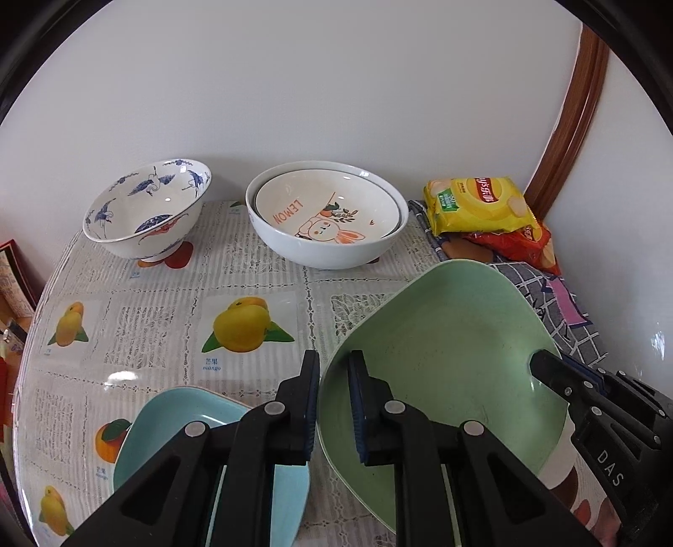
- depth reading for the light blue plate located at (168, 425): 6 inches
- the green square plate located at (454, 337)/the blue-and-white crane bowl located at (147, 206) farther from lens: the blue-and-white crane bowl
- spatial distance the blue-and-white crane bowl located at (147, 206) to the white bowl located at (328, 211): 11 inches
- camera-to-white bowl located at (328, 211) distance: 14 inches
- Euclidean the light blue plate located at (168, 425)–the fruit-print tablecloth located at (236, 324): 5 inches
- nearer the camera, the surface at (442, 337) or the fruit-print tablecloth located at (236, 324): the surface at (442, 337)
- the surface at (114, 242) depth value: 7 inches
